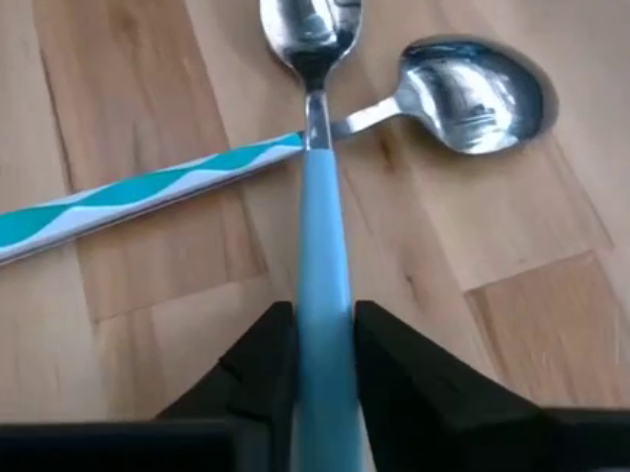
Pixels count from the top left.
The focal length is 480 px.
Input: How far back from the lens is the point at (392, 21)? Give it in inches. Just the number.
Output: 5.8
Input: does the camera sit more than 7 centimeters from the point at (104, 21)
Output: yes
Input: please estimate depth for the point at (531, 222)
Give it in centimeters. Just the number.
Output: 13.1
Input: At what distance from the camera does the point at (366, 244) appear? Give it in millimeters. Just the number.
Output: 123
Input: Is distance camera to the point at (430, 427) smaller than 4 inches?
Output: yes
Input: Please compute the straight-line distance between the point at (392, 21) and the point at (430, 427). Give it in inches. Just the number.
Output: 4.9
